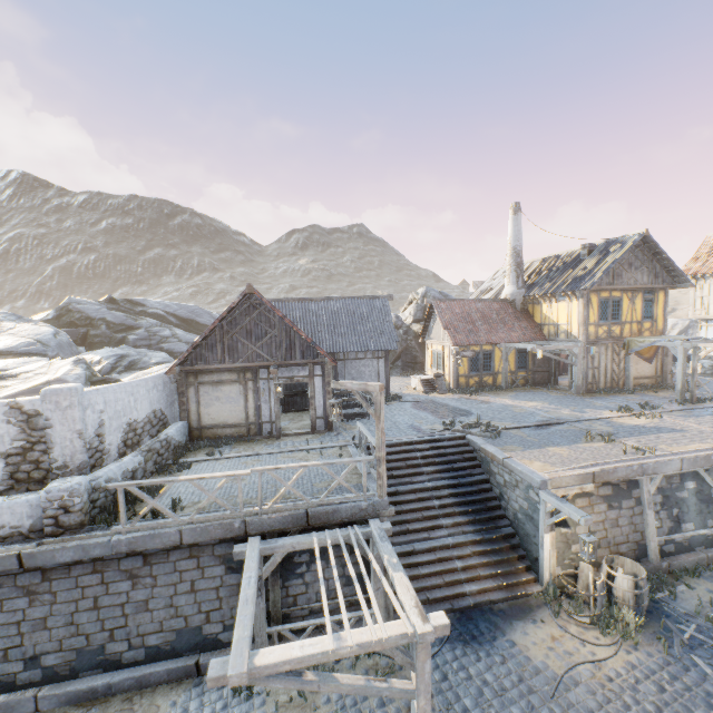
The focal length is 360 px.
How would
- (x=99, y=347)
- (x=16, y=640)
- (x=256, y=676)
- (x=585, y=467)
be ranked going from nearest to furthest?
(x=256, y=676)
(x=16, y=640)
(x=585, y=467)
(x=99, y=347)

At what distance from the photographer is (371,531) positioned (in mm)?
8273

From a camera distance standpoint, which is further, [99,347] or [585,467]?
[99,347]

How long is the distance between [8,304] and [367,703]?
9597 cm

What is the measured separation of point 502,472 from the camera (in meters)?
11.7

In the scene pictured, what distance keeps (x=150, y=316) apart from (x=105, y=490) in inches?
973

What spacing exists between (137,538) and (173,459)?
4789mm

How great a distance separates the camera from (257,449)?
1316 cm

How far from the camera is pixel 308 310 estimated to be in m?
20.6

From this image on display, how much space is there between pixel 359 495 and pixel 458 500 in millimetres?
4561

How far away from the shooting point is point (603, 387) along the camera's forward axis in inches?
814

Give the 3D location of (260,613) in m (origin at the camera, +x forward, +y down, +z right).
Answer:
(7.89, 5.68, -2.13)

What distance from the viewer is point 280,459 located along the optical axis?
477 inches

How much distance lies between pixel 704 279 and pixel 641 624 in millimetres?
25901

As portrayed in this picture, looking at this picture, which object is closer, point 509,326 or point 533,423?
point 533,423

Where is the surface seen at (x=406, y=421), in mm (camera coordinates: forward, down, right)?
(16078, 2939, 2236)

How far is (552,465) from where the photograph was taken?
1095 cm

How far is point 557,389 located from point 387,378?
34.9 feet

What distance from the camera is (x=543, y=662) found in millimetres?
8109

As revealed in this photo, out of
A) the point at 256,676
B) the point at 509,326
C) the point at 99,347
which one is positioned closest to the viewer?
the point at 256,676

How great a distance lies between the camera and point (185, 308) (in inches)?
1303

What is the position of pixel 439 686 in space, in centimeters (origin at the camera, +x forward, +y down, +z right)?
(765, 709, 178)

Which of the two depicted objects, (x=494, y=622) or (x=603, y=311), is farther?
(x=603, y=311)
